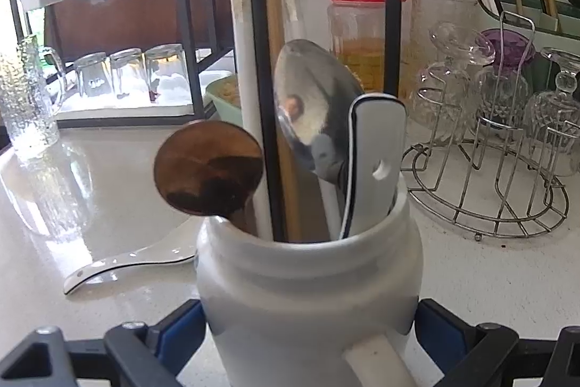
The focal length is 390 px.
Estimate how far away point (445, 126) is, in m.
0.384
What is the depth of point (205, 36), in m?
0.476
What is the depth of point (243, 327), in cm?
10.8
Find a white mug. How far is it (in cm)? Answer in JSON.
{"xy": [308, 304], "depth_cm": 10.2}
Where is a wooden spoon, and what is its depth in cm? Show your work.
Pixel: (209, 173)
Edges: (195, 216), (221, 121)
Span in the image = √((221 − 195)² + (216 − 121)²) = 98 px
Physical span ≈ 2.7 cm
Depth = focal length × physical span ÷ span in the image = 390 × 2.7 ÷ 98 = 10.7 cm
